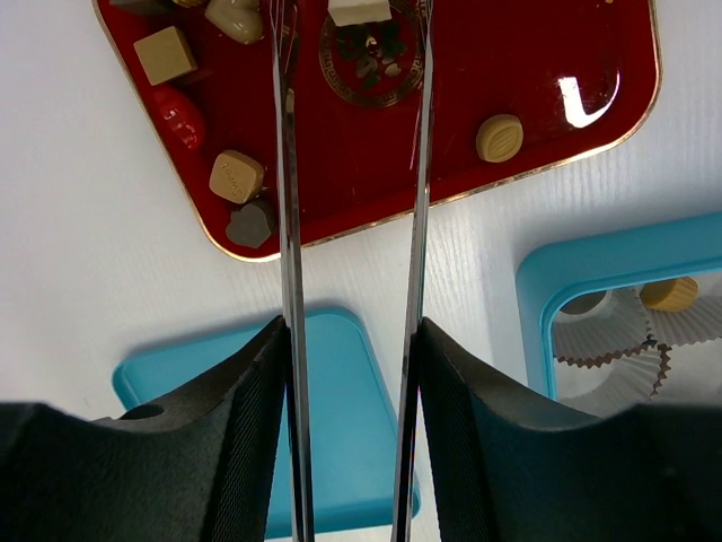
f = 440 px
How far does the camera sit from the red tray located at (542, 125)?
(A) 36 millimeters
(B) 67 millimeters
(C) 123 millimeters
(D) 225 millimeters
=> (D) 225 millimeters
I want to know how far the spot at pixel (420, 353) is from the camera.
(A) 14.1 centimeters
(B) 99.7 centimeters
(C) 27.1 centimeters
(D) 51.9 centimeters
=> (A) 14.1 centimeters
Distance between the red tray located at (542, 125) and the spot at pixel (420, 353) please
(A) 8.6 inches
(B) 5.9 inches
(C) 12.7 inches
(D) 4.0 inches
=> (B) 5.9 inches
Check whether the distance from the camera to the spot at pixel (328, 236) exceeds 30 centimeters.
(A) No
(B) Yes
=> (A) No
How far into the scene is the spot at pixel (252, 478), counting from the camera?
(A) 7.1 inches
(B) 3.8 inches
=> (B) 3.8 inches
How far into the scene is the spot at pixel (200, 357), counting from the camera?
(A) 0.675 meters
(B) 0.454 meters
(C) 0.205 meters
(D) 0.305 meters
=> (D) 0.305 meters
